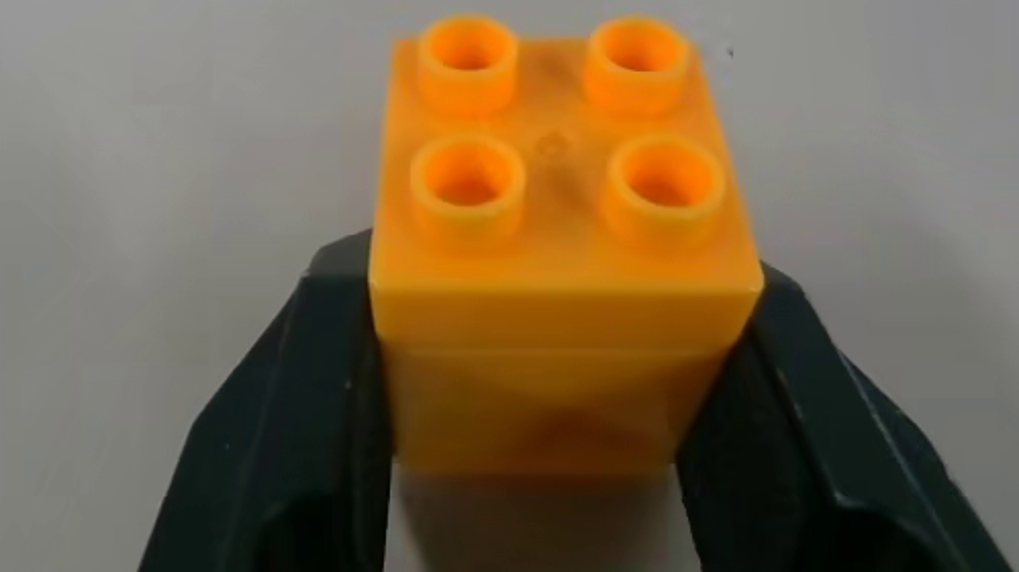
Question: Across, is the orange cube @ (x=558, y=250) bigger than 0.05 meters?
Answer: No.

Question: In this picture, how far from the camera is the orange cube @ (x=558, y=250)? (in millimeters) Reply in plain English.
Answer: The orange cube @ (x=558, y=250) lies at roughly 67 millimeters from the camera.

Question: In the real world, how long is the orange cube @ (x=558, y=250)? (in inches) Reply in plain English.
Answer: The true length of the orange cube @ (x=558, y=250), not its pixel size, is 1.8 inches.

